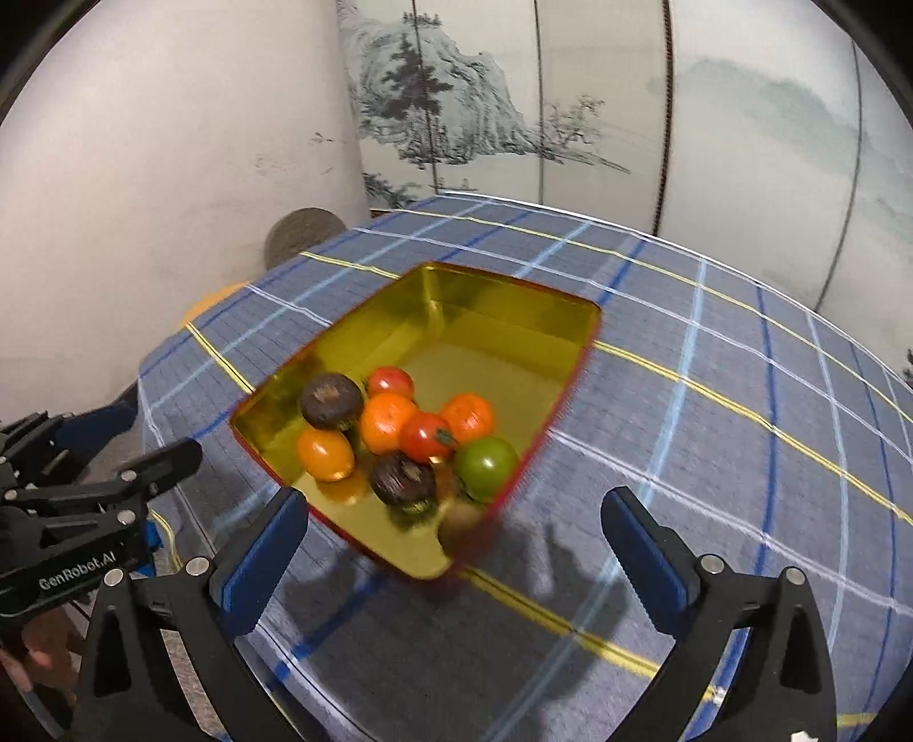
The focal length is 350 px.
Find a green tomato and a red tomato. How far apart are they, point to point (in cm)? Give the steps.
Green tomato: at (486, 462), depth ≈ 18.4 cm
Red tomato: at (426, 439), depth ≈ 18.9 cm
Difference in the image plane ≈ 3.4 cm
Depth difference = 18.9 − 18.4 = 0.5 cm
Total distance = √(difference in the image plane² + depth difference²) = √(3.4² + 0.5²) = 3.4 cm
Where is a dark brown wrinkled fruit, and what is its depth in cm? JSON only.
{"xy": [331, 403], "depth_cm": 19.9}
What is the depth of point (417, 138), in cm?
120.8
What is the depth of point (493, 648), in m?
0.140
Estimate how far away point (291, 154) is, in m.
1.272
